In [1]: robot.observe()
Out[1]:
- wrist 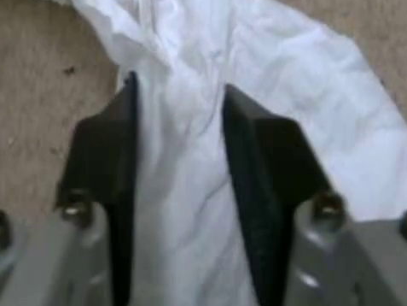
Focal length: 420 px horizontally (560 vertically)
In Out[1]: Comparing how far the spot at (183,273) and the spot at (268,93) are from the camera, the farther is the spot at (268,93).
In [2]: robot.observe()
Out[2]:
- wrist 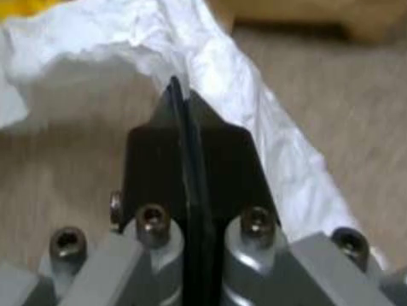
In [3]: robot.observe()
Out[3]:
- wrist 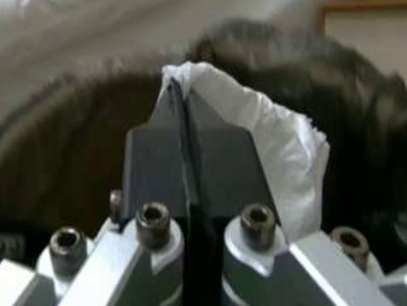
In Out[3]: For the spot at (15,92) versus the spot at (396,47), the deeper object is the spot at (396,47).
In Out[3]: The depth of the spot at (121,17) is 71.3 cm.
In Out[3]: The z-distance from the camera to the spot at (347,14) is 92.4 cm.
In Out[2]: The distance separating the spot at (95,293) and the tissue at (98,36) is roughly 10.5 cm.
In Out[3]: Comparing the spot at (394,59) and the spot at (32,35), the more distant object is the spot at (394,59).
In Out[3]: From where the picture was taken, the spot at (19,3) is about 60.7 cm away.
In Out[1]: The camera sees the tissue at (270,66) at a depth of 14.1 cm.
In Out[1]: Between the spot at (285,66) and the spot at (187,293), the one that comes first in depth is the spot at (187,293).
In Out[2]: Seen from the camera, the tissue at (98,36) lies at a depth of 16.0 cm.
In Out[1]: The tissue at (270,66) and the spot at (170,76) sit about 3.4 cm from each other.
